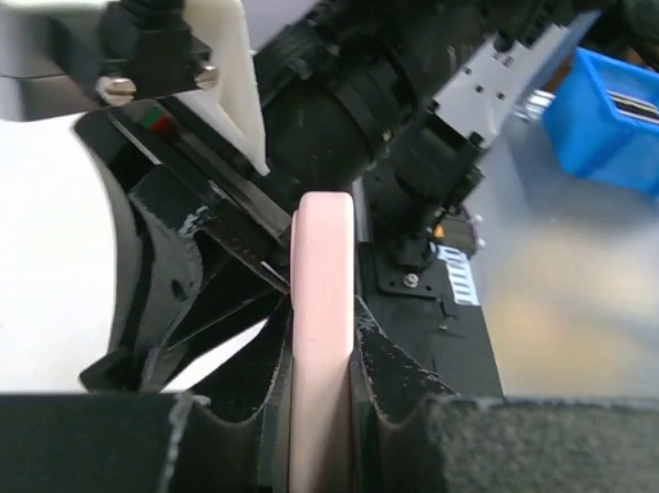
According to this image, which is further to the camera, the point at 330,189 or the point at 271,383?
the point at 330,189

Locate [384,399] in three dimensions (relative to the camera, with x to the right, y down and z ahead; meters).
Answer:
(0.008, 0.023, 0.075)

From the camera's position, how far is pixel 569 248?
634 mm

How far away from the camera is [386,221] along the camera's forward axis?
53.1cm

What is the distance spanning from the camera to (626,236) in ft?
2.260

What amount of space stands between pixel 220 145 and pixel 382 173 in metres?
0.454

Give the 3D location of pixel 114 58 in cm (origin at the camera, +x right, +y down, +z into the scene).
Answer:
(-3.6, -3.2, 8.4)

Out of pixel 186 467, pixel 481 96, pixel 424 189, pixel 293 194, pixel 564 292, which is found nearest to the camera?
pixel 186 467

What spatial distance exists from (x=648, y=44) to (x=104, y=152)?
1973 mm

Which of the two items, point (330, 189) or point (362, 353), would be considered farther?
point (330, 189)

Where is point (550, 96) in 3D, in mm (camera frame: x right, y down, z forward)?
(357, -241, 809)

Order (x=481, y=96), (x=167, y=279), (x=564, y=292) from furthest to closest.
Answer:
(x=564, y=292) → (x=481, y=96) → (x=167, y=279)

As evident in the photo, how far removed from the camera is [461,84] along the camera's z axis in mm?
425

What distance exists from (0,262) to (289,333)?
0.380 metres

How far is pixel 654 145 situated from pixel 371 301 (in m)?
0.481

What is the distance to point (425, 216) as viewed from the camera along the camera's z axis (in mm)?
507

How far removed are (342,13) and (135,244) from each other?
0.333 feet

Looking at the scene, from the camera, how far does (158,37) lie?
0.284ft

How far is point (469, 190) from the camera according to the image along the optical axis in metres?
0.464

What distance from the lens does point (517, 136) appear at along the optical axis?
0.743 metres

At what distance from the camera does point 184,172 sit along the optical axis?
13.2cm

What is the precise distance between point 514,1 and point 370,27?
65 millimetres

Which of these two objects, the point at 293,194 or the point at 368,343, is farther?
the point at 293,194
